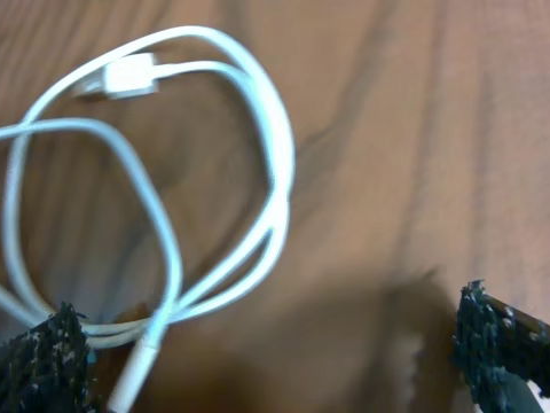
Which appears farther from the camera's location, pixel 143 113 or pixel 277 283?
pixel 143 113

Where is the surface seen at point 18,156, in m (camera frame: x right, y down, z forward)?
(-0.091, -0.018, 0.127)

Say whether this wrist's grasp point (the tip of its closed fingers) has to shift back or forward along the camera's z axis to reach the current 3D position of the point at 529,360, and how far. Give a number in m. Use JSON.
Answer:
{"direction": "back", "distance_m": 0.021}

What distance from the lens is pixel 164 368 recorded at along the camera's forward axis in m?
0.103

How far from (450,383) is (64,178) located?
13.4 cm

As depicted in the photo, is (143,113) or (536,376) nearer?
(536,376)

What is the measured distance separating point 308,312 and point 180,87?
0.093 m

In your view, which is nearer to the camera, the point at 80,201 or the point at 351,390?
the point at 351,390

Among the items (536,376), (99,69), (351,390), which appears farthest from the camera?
(99,69)

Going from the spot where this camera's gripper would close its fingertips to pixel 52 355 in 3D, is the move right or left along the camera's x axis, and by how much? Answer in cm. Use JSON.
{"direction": "left", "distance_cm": 4.6}

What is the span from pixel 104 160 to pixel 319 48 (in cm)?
8.9

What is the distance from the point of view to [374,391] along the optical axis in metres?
0.099

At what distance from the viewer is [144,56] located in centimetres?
13.8

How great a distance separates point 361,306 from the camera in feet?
0.352

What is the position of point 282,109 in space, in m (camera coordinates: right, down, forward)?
(0.002, -0.033, 0.128)

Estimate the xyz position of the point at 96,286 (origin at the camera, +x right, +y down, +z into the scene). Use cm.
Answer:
(-5.5, 2.5, 11.3)

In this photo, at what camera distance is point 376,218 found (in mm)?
116

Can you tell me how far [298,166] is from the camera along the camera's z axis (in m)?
0.123

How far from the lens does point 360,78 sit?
0.135 m

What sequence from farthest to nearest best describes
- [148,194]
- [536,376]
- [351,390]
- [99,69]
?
[99,69], [148,194], [351,390], [536,376]

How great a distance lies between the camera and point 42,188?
0.125 metres

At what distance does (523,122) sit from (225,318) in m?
0.116

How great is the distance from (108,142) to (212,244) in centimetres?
5.5

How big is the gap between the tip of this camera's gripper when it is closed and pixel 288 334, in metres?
0.013

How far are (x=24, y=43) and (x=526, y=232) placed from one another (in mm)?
199

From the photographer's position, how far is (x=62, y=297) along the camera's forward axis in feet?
0.365

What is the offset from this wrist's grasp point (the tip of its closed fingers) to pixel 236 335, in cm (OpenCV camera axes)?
(-0.7, 0.2, 1.1)
